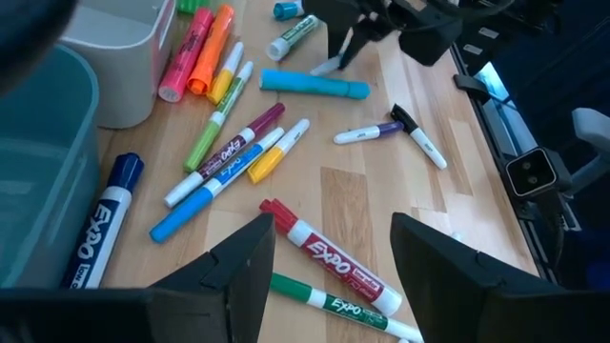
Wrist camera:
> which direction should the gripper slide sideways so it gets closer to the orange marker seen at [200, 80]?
Left
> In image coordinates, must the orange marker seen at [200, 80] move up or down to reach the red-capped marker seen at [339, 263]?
Down
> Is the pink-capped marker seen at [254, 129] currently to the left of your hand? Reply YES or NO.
YES
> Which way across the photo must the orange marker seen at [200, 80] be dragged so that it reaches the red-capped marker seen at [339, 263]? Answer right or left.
Right
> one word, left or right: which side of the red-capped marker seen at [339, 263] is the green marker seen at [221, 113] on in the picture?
Left
